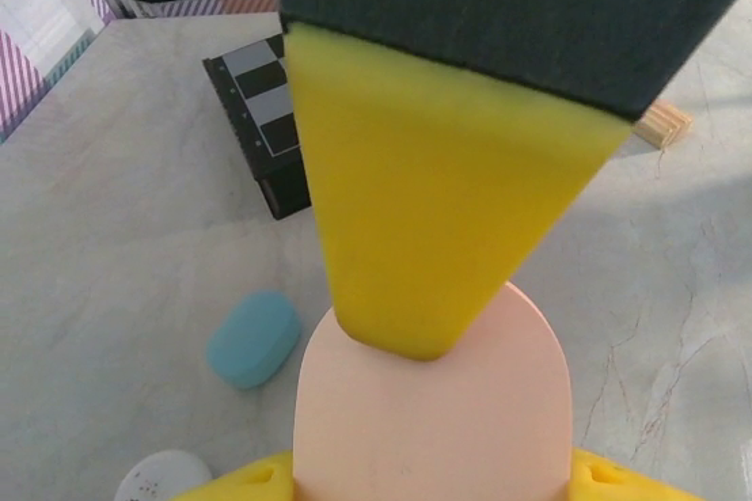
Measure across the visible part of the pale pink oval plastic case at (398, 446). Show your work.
Actual span ≈ 4.0 cm
Endpoints: (293, 446), (570, 446)
Span in the image = 570 - 293 = 277 px
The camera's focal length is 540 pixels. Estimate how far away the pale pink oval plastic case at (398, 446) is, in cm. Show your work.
Depth = focal length × actual span / span in the image = 540 × 4.0 / 277 = 7.8 cm
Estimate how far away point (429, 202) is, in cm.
5.5
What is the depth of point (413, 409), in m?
0.08
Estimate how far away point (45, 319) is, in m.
0.37
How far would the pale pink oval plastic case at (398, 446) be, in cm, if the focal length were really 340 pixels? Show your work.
Depth = focal length × actual span / span in the image = 340 × 4.0 / 277 = 4.9 cm
